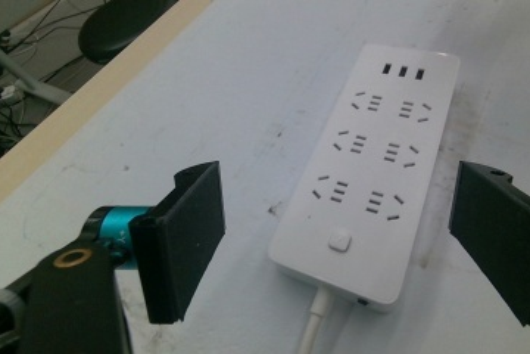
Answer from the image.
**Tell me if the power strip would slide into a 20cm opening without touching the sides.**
Yes

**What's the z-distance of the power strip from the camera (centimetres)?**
20.2

